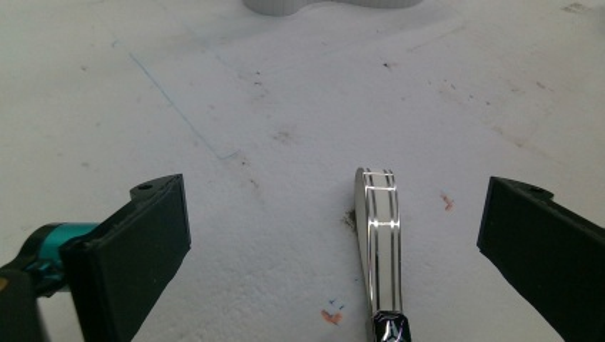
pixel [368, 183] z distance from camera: 16 cm.
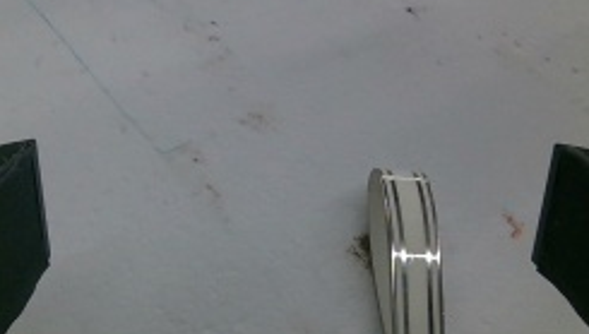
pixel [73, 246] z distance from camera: 17 cm.
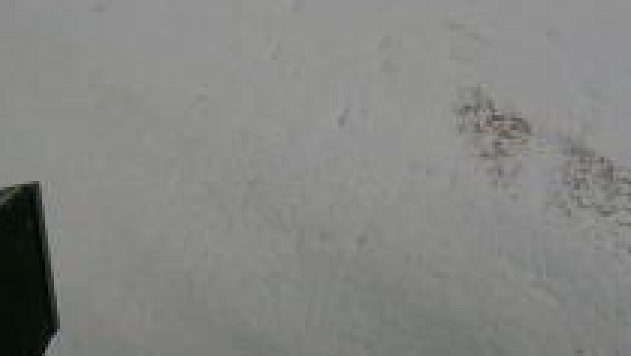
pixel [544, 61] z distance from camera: 17 cm.
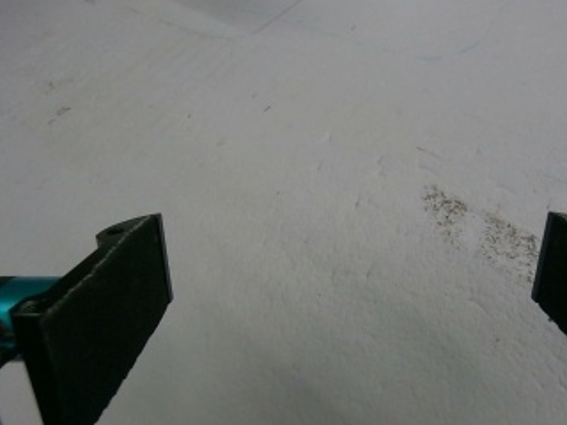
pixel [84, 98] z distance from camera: 24 cm.
